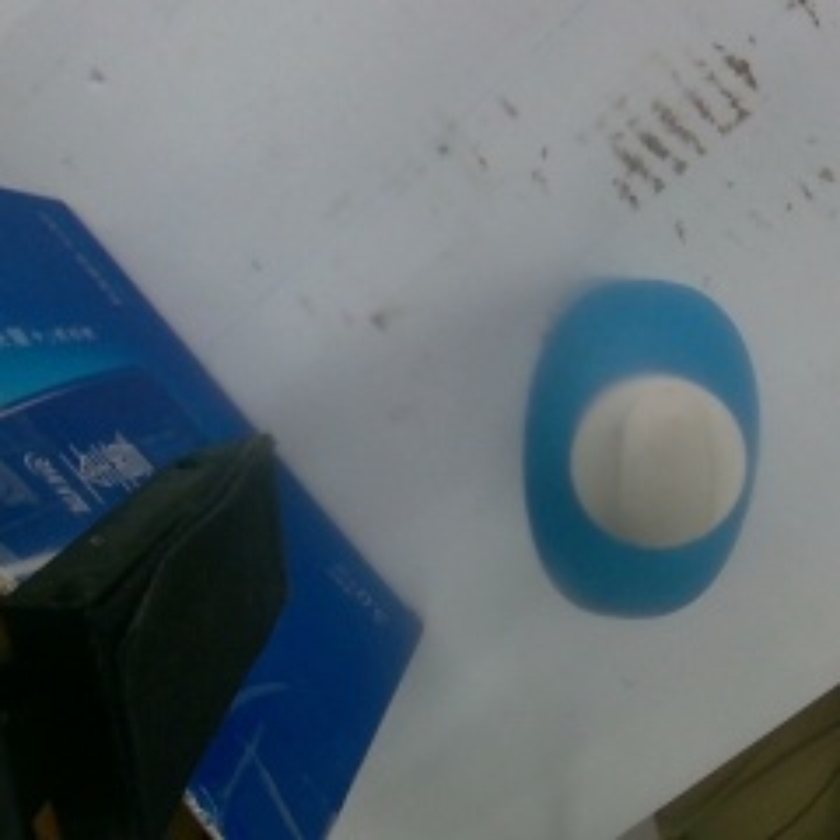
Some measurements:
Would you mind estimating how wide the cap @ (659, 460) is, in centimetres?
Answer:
roughly 3.2 centimetres
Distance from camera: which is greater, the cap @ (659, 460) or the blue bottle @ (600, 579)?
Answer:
the blue bottle
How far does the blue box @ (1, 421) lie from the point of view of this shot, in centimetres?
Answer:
roughly 20.7 centimetres
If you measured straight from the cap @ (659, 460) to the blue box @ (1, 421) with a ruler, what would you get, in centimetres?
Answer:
roughly 18.1 centimetres
